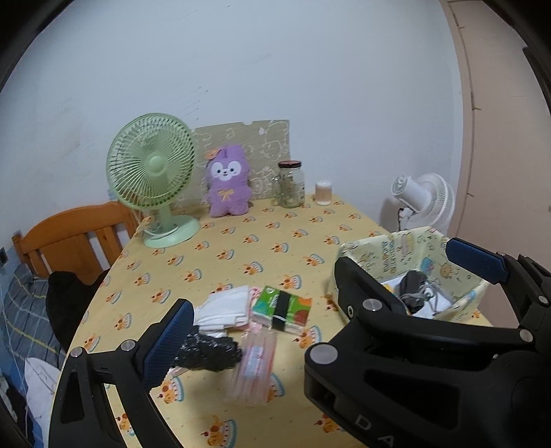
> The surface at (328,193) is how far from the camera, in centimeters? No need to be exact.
66 centimeters
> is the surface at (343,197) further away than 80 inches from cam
no
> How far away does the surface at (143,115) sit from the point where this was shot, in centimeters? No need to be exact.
31 centimeters
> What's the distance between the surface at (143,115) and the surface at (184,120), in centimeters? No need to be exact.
28 centimeters
